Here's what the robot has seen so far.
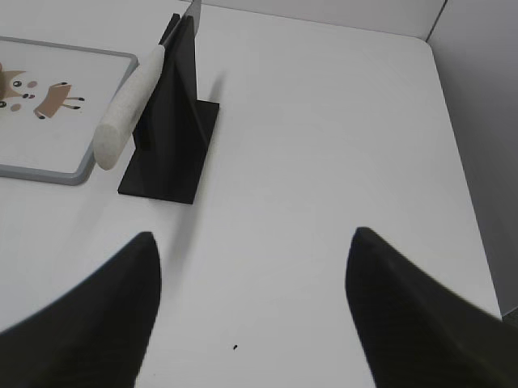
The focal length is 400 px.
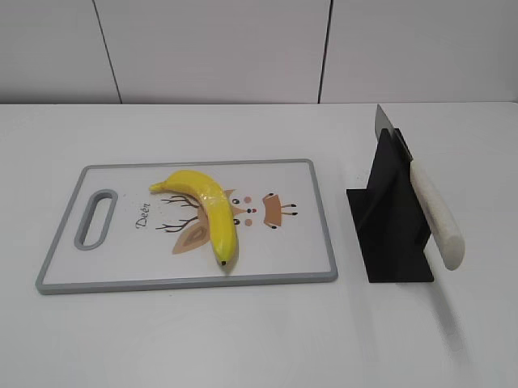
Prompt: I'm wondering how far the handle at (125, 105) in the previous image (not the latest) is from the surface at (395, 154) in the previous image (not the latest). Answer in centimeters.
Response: 32.7

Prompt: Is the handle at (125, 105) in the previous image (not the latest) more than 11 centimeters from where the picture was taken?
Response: yep

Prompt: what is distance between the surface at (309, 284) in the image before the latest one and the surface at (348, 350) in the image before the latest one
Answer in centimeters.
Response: 6.4

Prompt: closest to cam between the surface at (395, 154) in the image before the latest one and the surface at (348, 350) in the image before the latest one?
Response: surface at (348, 350) in the image before the latest one

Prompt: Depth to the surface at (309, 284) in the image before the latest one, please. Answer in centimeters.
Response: 36.8

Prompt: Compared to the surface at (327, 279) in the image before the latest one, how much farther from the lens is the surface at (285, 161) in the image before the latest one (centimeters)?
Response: 8.5

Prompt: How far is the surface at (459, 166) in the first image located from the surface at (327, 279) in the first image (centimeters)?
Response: 23.6

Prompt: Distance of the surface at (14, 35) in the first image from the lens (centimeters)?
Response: 55.2

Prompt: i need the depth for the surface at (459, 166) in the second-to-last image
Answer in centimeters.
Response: 48.2

